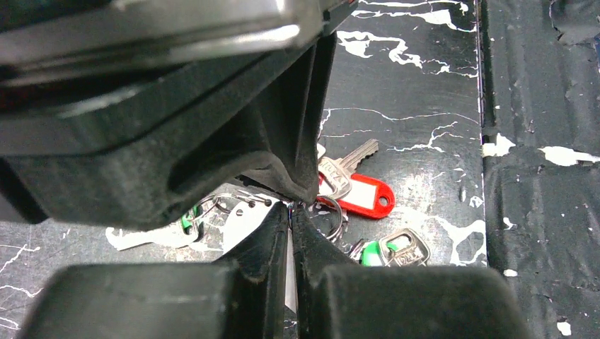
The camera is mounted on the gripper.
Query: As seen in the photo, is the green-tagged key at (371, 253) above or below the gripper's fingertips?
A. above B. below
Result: B
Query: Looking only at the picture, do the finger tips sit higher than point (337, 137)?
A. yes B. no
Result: B
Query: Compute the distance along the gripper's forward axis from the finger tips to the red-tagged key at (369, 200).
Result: 12 millimetres
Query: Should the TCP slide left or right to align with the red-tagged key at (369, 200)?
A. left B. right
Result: B
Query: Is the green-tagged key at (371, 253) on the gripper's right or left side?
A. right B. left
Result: A
